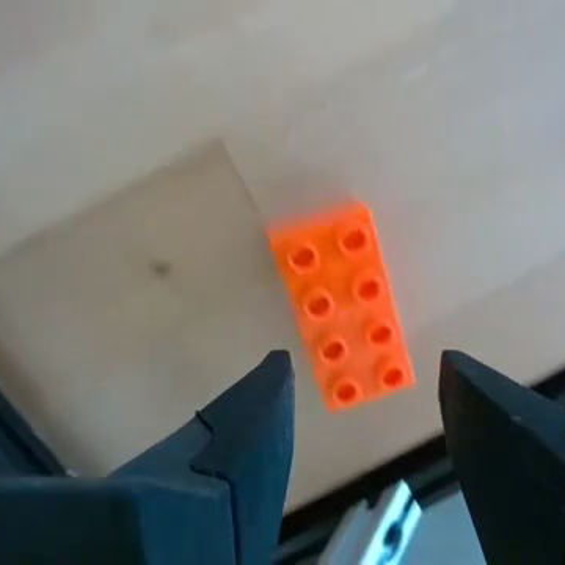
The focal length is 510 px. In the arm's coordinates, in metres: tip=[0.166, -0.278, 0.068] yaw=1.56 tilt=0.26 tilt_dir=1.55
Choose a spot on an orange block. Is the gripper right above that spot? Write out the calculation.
Orange block: pixel (342, 303)
Where the gripper would land: (294, 284)
Error right in the image ~ 0.015 m
Error up in the image ~ -0.008 m
Image right, in the arm's axes = (cos(yaw), sin(yaw)) = (cos(1.56), sin(1.56)) = (0.011, 1.000)
Image up, in the arm's axes = (-sin(yaw), cos(yaw)) = (-1.000, 0.011)
Move = error right * image right + error up * image up = 0.015 * (0.011, 1.000) + (-0.008) * (-1.000, 0.011) = (0.008, 0.015) m
Target = tip + move = (0.166, -0.278) + (0.008, 0.015) = (0.174, -0.263) m
Length of the move = sqrt(0.008**2 + 0.015**2) = 0.017 m
Lined up (within 0.02 m)? 0.017 < 0.02, so yes
